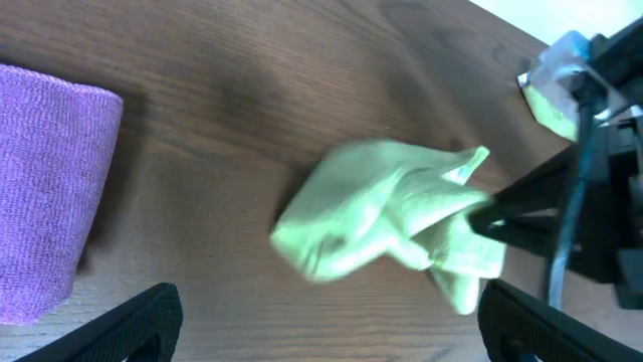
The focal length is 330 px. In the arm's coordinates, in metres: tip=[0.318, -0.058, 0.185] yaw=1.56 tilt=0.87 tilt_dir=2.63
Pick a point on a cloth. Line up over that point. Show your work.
Cloth: at (58, 115)
Spot straight below the gripper: (200, 282)
Error right in the picture ≈ -0.093 m
Error up in the picture ≈ 0.083 m
Picture right, in the arm's axes = (cos(yaw), sin(yaw)) = (cos(1.56), sin(1.56)) = (0.011, 1.000)
Picture up, in the arm's axes = (-sin(yaw), cos(yaw)) = (-1.000, 0.011)
Move = error right × picture right + error up × picture up = -0.093 × (0.011, 1.000) + 0.083 × (-1.000, 0.011) = (-0.084, -0.092) m
Goal = tip + move = (0.318, -0.058) + (-0.084, -0.092) = (0.234, -0.150) m
Length of the move = √((-0.084)² + (-0.092)²) = 0.125 m
Lined up before the move (within 0.02 m)? 0.125 ≥ 0.02, so no
